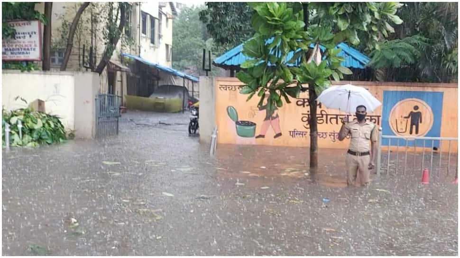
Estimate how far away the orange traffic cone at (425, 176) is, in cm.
818.8
